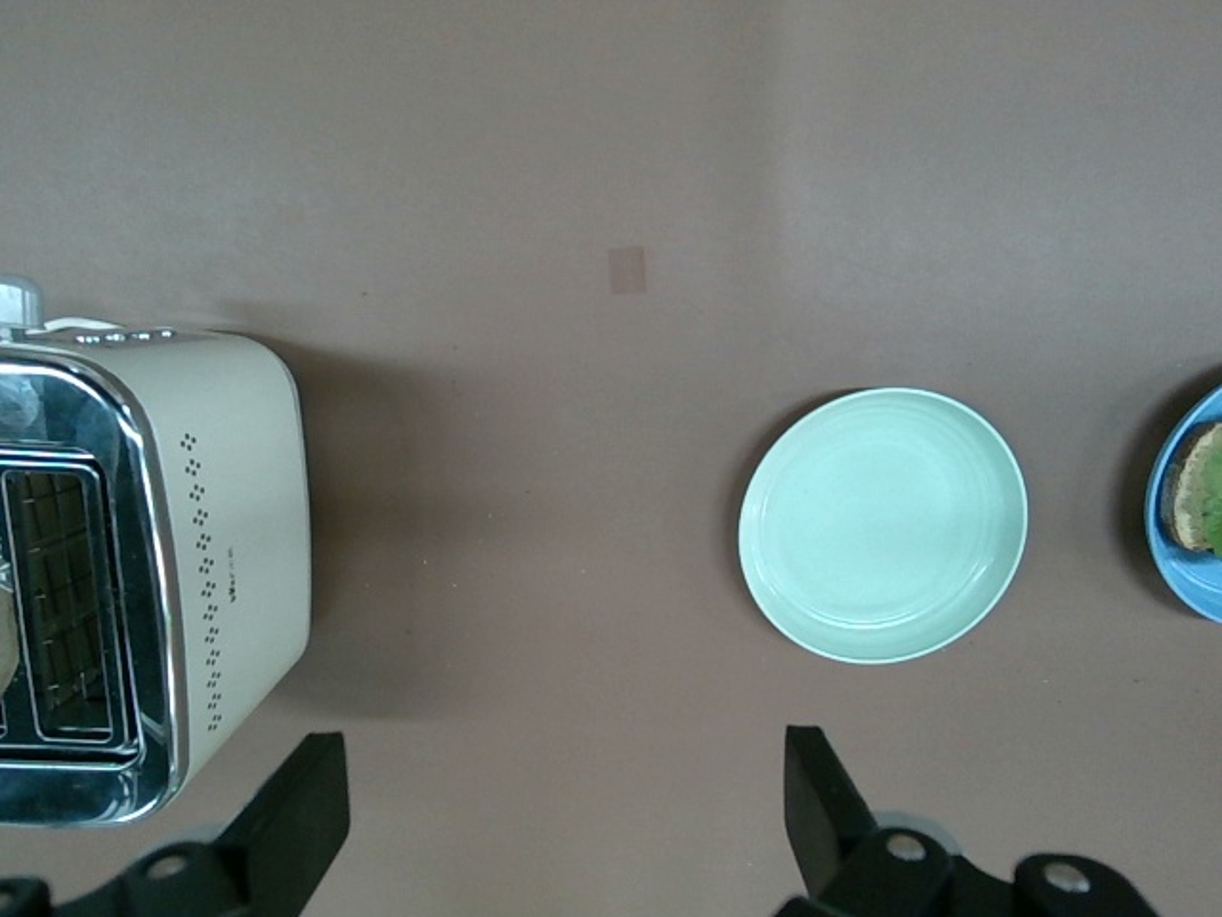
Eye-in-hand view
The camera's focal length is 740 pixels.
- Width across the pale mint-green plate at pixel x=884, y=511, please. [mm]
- It's about 199 millimetres across.
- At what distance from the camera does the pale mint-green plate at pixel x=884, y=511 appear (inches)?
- Around 20.5 inches.
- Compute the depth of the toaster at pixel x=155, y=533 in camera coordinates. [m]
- Its depth is about 0.347 metres.
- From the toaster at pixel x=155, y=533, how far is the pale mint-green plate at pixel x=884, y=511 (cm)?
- My estimate is 44.3 centimetres.
